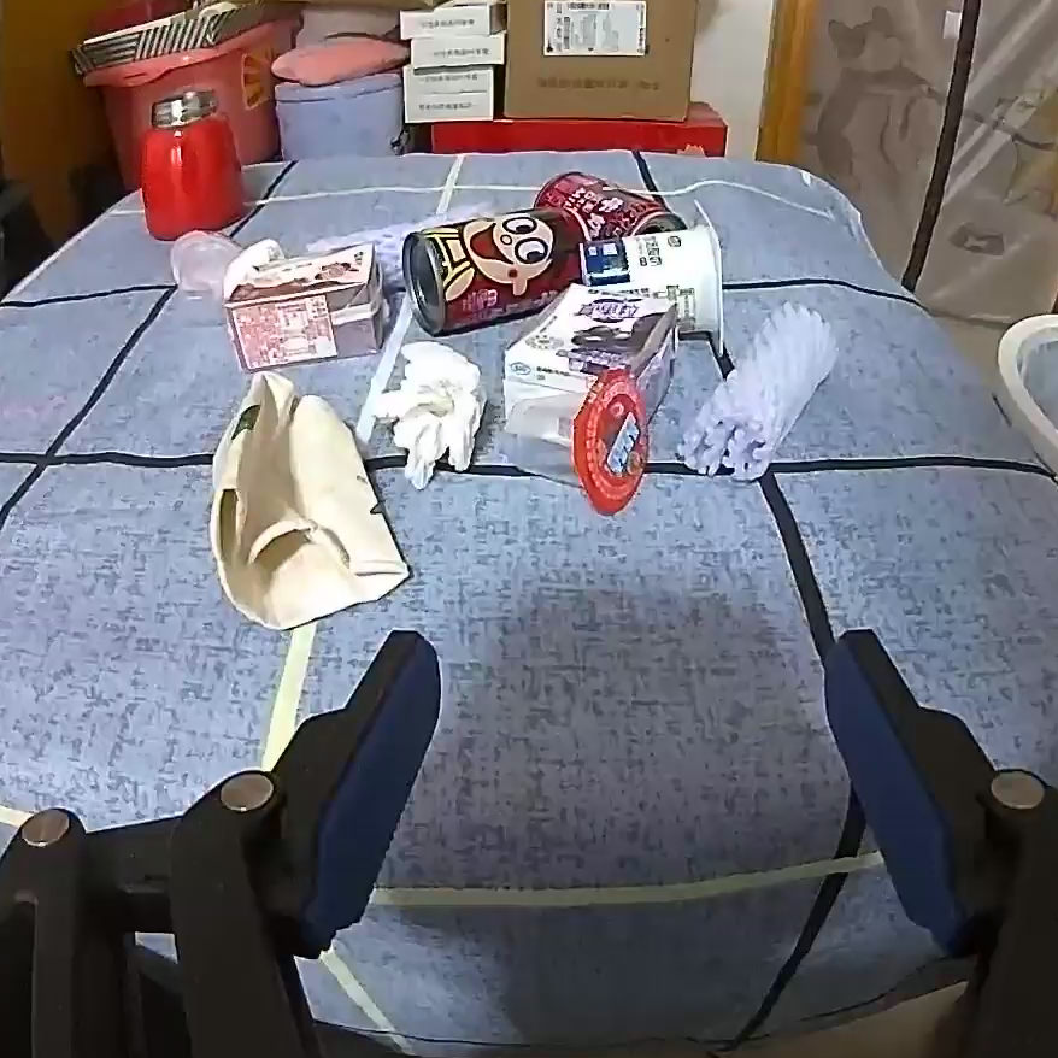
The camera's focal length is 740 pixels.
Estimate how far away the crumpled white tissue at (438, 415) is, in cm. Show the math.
Physical size ≈ 4.8 cm
Edges: (402, 349), (466, 467)
Apparent size = √((466 − 402)² + (467 − 349)²) = 134 px
Depth = focal length × physical size / apparent size = 740 × 4.8 / 134 = 26.5 cm
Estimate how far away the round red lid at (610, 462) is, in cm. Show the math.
Physical size ≈ 4.9 cm
Edges: (610, 370), (610, 515)
Apparent size = 515 − 370 = 145 px
Depth = focal length × physical size / apparent size = 740 × 4.9 / 145 = 25.0 cm
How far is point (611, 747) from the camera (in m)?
0.18
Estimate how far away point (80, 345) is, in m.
0.33
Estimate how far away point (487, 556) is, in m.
0.23
